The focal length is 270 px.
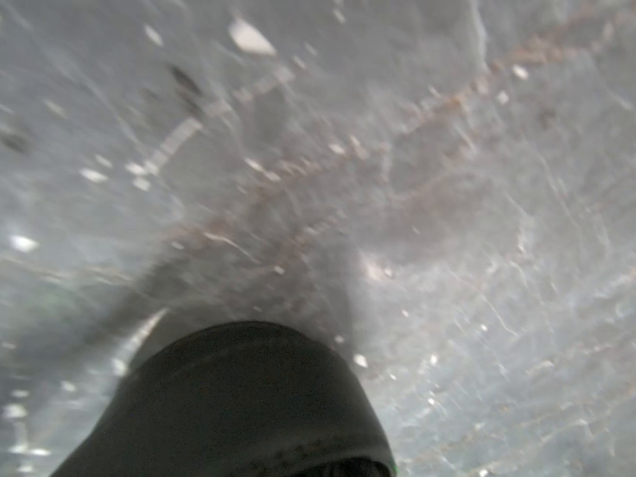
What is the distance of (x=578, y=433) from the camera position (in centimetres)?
15.6

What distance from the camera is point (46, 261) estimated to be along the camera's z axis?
0.247 ft

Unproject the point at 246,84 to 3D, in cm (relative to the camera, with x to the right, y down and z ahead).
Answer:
(-1.7, -3.5, 6.6)

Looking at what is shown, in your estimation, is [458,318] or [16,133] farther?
[458,318]

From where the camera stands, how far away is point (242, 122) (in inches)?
2.72

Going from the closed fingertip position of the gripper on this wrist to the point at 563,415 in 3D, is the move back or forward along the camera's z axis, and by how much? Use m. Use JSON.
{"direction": "forward", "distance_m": 0.051}

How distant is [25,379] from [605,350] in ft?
0.79

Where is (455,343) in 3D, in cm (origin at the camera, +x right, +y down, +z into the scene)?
(5.8, 4.2, 11.1)

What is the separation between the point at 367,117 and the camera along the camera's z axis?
0.07 metres

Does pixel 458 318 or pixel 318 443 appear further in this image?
pixel 458 318

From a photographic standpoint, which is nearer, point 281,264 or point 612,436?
point 281,264

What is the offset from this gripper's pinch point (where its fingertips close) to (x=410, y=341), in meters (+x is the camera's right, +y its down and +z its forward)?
(0.033, -0.012, 0.012)

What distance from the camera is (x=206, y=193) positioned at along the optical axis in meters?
0.07

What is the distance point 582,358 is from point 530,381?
2.9 cm

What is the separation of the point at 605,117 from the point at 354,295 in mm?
98

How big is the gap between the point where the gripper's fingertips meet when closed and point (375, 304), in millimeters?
33

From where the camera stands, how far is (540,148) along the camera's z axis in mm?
84

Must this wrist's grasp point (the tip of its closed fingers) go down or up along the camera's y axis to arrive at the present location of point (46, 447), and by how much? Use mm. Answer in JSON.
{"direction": "down", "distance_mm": 19}

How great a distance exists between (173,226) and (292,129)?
4.1 centimetres

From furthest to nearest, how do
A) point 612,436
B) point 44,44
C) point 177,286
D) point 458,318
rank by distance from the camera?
point 612,436
point 458,318
point 177,286
point 44,44

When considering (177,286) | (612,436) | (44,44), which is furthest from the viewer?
(612,436)

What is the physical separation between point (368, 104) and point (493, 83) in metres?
0.04

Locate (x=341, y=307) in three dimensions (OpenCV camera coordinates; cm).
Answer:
(0.9, 2.3, 9.5)

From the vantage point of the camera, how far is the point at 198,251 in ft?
0.26

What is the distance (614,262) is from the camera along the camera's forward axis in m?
0.11

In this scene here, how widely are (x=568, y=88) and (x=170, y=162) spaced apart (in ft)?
0.38

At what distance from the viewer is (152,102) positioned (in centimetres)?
6.5
